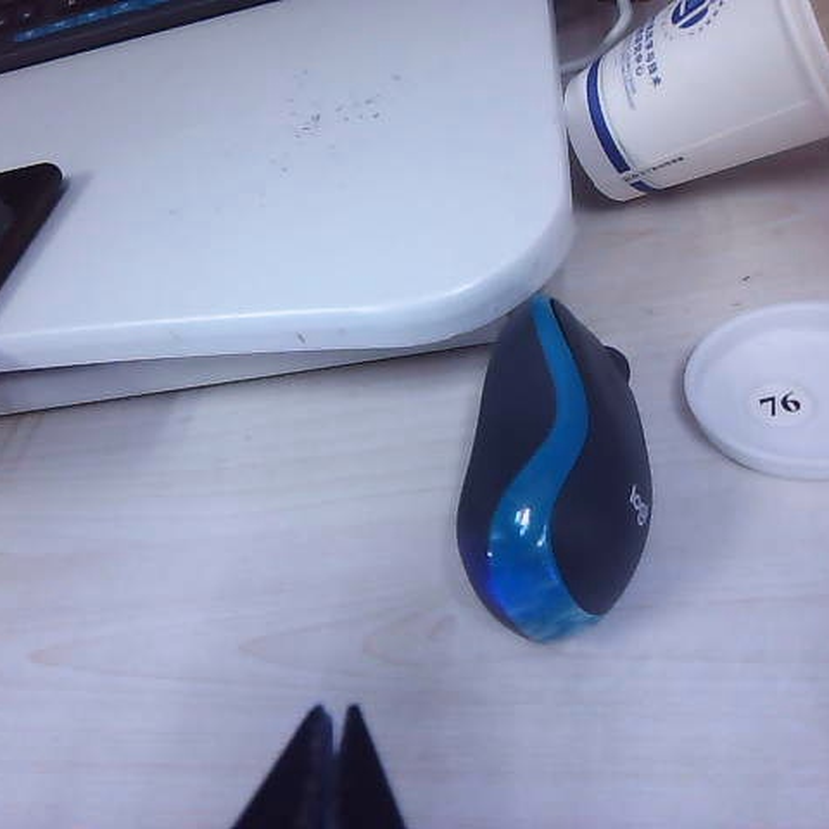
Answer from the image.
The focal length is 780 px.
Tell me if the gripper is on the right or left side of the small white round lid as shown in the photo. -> Left
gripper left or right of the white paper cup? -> Left
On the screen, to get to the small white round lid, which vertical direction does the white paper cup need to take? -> Down
